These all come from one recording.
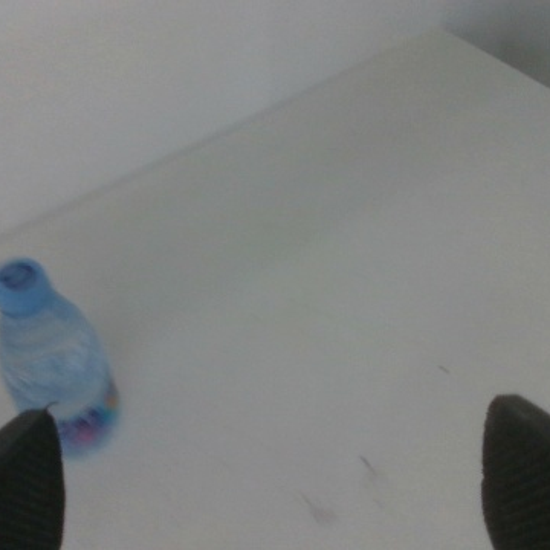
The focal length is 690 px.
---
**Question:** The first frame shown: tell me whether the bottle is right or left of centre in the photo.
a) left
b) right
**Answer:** a

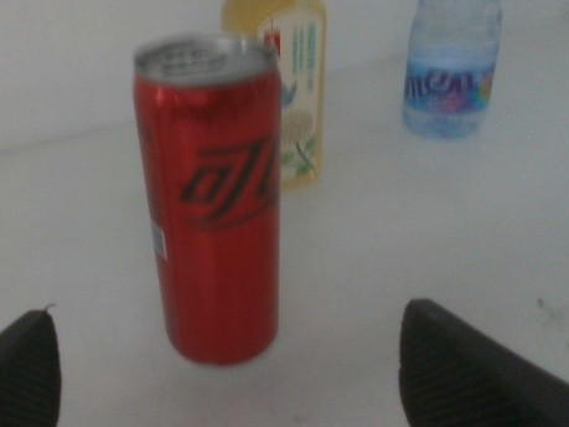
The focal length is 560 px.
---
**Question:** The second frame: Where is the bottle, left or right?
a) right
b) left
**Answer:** a

